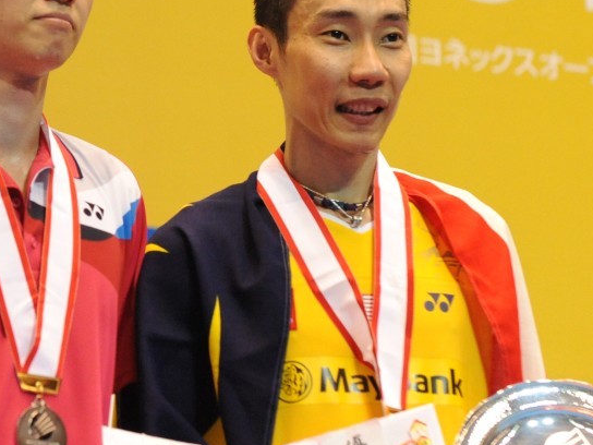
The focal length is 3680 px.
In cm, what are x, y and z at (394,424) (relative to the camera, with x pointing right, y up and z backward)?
(14, -29, -536)

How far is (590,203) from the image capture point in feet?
28.9

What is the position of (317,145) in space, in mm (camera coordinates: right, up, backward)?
(35, 126, -6041)

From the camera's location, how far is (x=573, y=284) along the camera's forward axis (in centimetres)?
868

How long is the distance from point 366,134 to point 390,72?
0.11 m

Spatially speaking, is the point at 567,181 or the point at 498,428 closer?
the point at 498,428

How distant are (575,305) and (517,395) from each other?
316 centimetres

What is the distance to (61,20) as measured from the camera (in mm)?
5393

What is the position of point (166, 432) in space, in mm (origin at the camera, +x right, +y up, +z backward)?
(-193, -311, -5460)

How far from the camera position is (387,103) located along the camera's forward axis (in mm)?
5927

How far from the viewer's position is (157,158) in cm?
803

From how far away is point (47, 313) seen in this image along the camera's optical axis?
16.9ft

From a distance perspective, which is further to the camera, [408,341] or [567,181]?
[567,181]

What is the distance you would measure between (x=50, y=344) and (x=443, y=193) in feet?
3.94

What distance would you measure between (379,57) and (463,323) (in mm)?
460

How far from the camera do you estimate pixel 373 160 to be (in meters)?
6.09

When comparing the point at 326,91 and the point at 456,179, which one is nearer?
the point at 326,91

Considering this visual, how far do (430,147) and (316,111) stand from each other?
2660 mm

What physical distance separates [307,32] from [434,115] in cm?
263

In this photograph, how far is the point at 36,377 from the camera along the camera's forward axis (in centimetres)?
508

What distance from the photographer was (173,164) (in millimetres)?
8065
